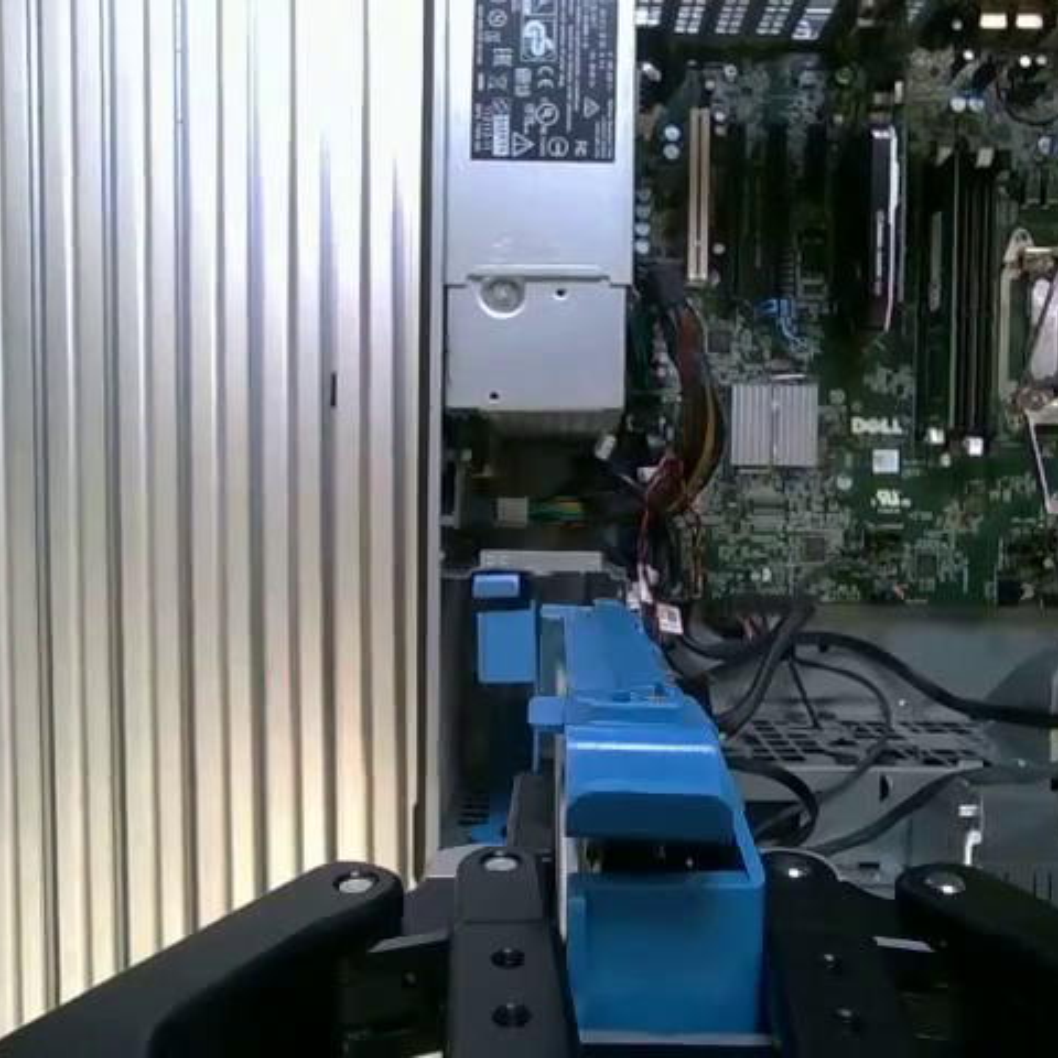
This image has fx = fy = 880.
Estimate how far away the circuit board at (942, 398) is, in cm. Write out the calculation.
Actual span ≈ 28.0 cm
Endpoints: (942, 51), (942, 602)
Apparent span = 602 - 51 = 551 px
Distance = focal length · actual span / apparent span = 880 · 28.0 / 551 = 44.7 cm
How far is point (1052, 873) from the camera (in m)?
0.376
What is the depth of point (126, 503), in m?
0.468
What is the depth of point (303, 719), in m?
0.472
